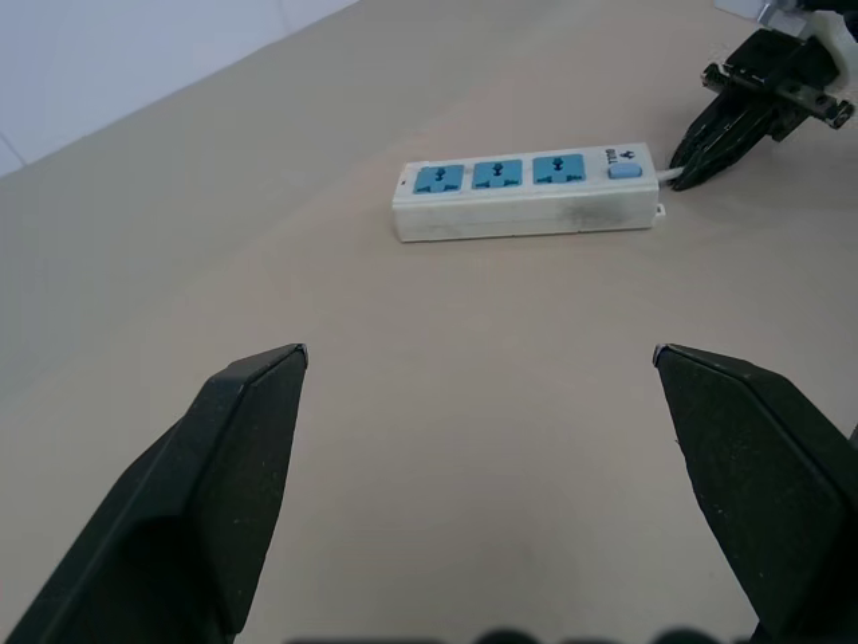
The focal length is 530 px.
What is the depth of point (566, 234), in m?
0.359
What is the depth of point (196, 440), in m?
0.064
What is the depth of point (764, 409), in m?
0.070
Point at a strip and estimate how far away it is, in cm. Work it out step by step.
Position in the image: (528, 197)
Opposite edges: (391, 202), (659, 185)
Size in pixels = sqrt((659 - 391)**2 + (202 - 185)**2) = 269 px
Real size ~ 17.0 cm
Depth = focal length * real size / size in pixels = 530 * 17.0 / 269 = 33.5 cm
